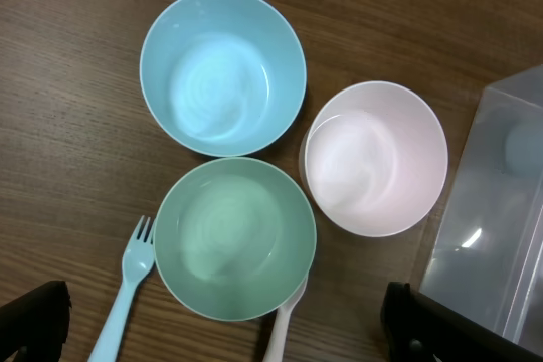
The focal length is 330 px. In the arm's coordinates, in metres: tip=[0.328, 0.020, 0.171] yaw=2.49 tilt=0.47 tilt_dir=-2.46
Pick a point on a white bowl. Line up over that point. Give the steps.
White bowl: at (373, 157)
Going straight down, the gripper lands at: (200, 221)
Gap right in the image ≈ 0.157 m
Gap up in the image ≈ 0.057 m
Image right, in the arm's axes = (cos(yaw), sin(yaw)) = (cos(2.49), sin(2.49)) = (-0.795, 0.606)
Image up, in the arm's axes = (-sin(yaw), cos(yaw)) = (-0.606, -0.795)
Move = gap right × image right + gap up × image up = 0.157 × (-0.795, 0.606) + 0.057 × (-0.606, -0.795) = (-0.159, 0.050) m
Goal = tip + move = (0.328, 0.020) + (-0.159, 0.050) = (0.169, 0.070) m
Distance to move = √((-0.159)² + 0.050²) = 0.167 m
Lined up before moving (within 0.02 m)? 0.167 ≥ 0.02, so no
